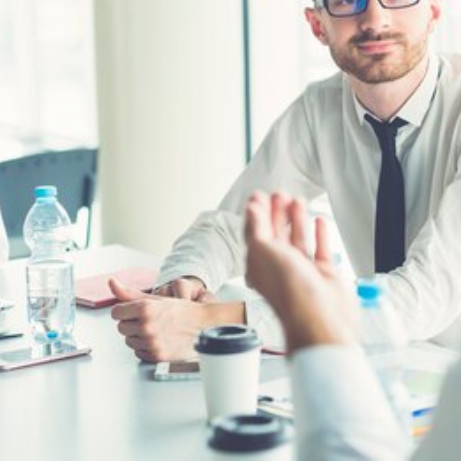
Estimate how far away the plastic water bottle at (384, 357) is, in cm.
168.0
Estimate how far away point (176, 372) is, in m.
1.988
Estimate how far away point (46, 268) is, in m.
2.264
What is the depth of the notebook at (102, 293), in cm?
264.7
